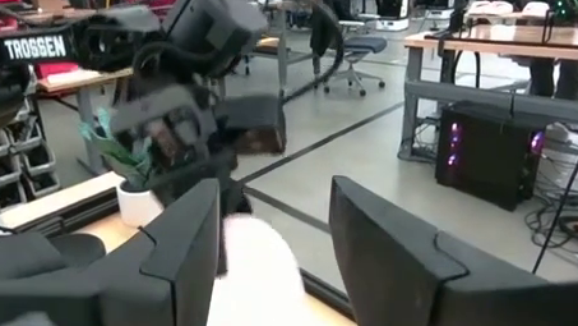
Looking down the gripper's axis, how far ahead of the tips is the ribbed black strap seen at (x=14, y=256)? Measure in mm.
roughly 247 millimetres

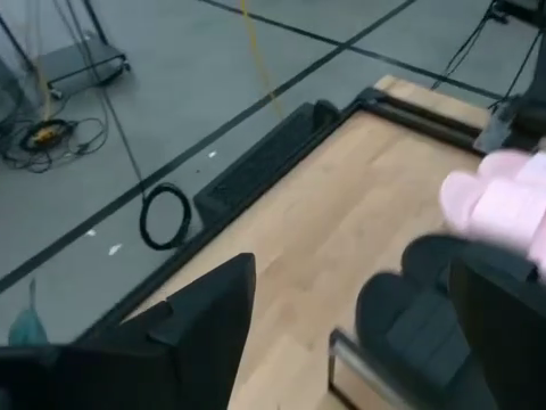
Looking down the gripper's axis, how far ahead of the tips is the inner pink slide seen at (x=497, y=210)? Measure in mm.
roughly 329 millimetres

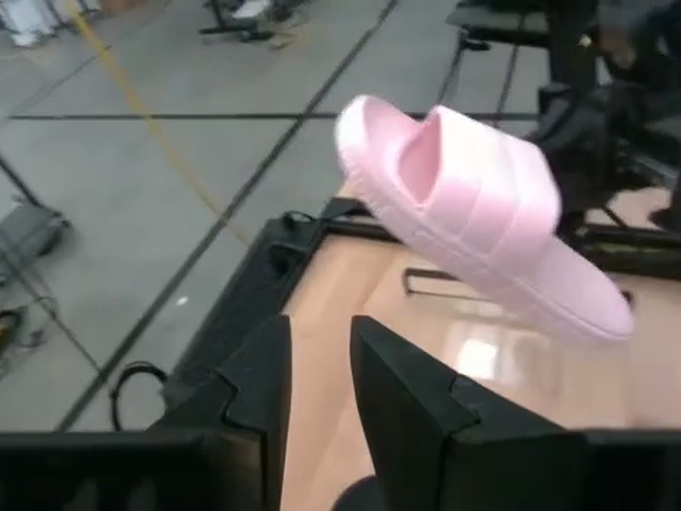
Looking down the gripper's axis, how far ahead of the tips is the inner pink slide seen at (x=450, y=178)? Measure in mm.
roughly 150 millimetres

